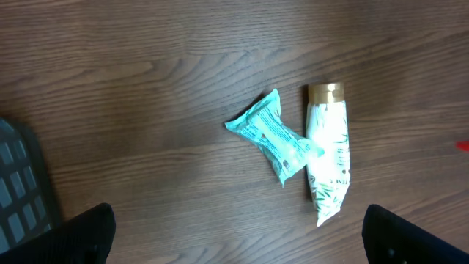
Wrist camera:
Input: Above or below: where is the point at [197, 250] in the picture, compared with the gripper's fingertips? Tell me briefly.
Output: In the picture, the point at [197, 250] is below the gripper's fingertips.
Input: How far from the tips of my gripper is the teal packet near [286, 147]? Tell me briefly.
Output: approx 24.3 cm
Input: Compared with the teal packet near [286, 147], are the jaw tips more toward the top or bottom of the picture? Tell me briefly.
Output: The jaw tips are nearer the bottom of the picture than the teal packet near [286, 147].
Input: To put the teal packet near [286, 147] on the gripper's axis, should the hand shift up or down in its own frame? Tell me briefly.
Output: Shift down.
